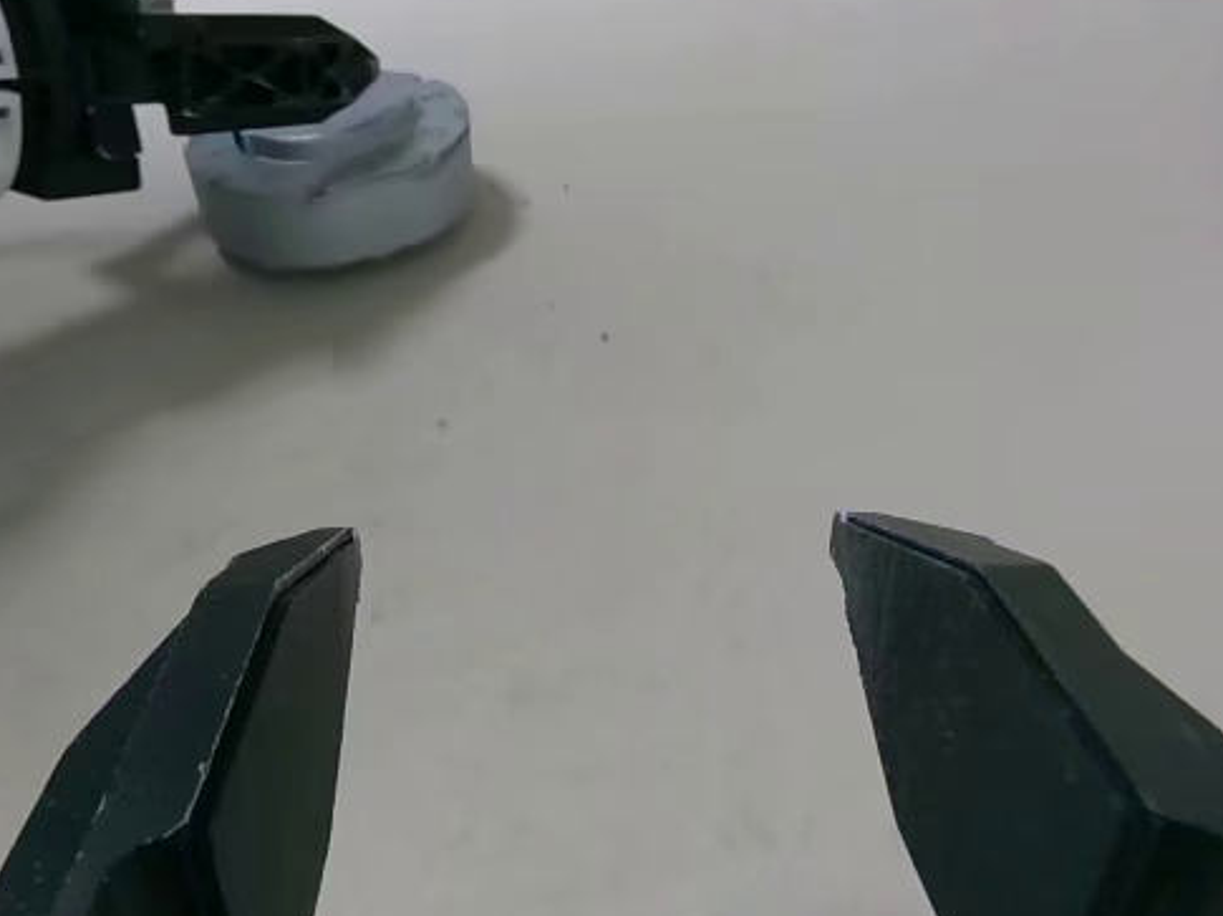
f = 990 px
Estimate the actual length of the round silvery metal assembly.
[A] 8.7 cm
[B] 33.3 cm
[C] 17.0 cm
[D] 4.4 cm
A
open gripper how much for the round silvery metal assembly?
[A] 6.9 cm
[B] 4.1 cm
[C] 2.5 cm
B
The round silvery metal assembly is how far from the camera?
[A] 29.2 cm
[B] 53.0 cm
A
